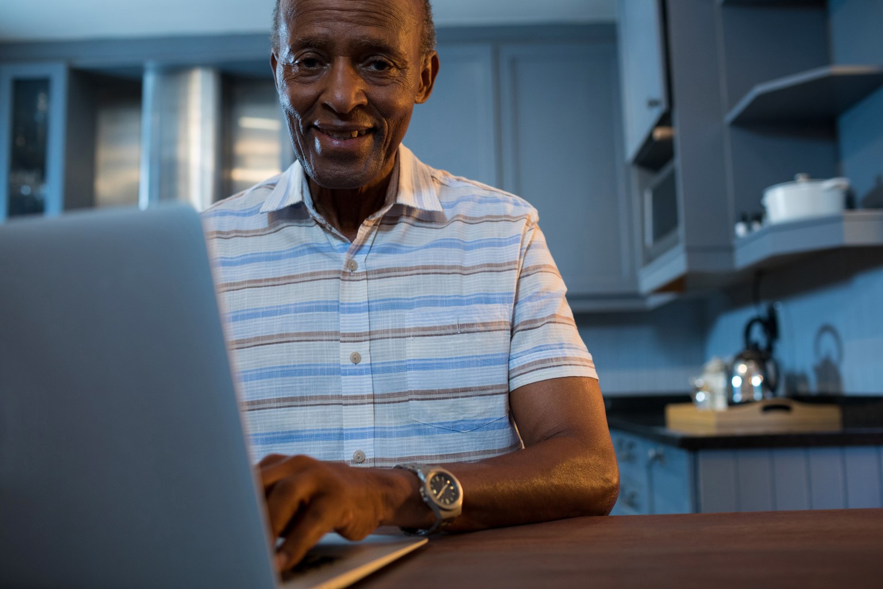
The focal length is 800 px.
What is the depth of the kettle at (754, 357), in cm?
231.8
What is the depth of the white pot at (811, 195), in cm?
204.7
